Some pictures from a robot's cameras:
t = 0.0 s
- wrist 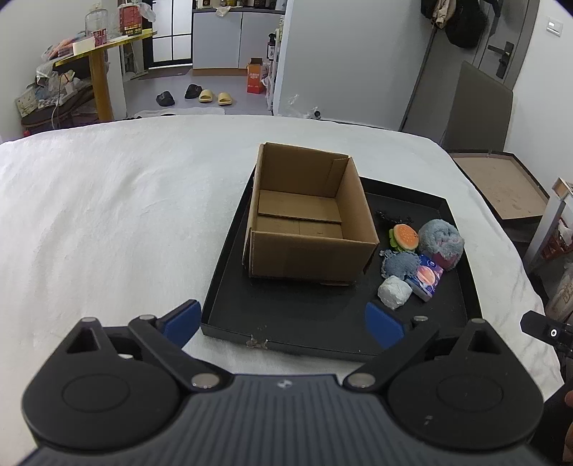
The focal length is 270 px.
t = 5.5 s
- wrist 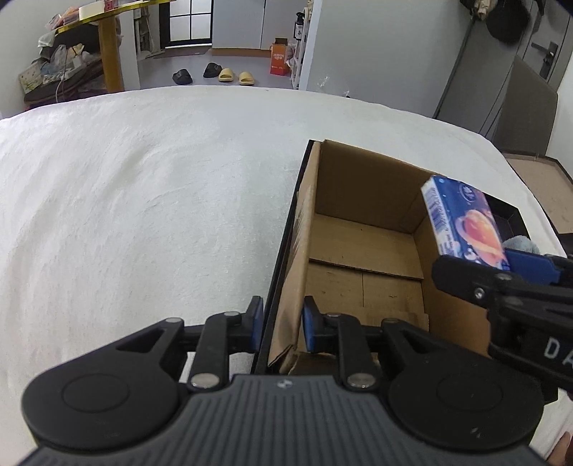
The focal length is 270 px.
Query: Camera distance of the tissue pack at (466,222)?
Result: 11.8 centimeters
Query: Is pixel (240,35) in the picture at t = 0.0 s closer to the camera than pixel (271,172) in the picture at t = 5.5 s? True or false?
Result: false
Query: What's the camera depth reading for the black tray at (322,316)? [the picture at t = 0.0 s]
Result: 31.0 centimeters
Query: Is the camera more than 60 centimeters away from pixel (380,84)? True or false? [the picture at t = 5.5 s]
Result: true
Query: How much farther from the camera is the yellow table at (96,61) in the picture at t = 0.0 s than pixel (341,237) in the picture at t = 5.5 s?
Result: 41.9 centimeters
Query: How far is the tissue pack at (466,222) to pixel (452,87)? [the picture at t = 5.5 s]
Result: 165.7 centimeters
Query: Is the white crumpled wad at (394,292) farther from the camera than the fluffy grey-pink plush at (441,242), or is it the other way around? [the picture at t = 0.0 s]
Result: the fluffy grey-pink plush
